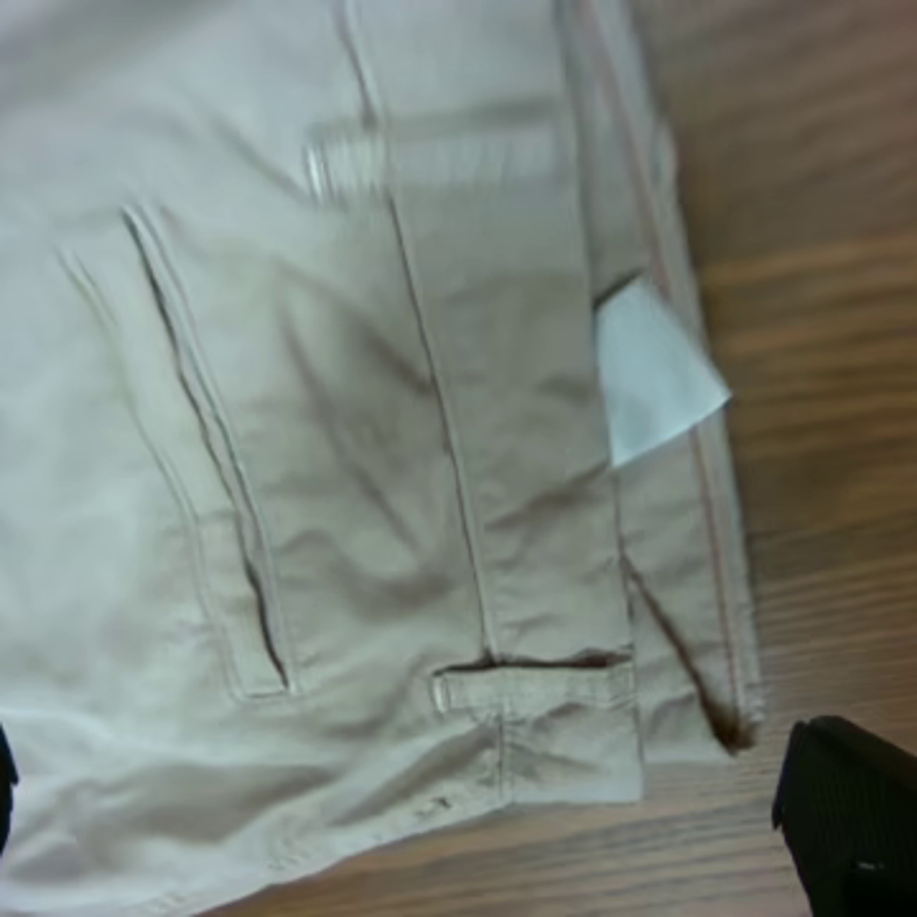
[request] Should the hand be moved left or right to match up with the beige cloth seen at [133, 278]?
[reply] Looks like left.
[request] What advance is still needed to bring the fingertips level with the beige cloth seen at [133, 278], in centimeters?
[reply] Looks like 16.1 centimeters.
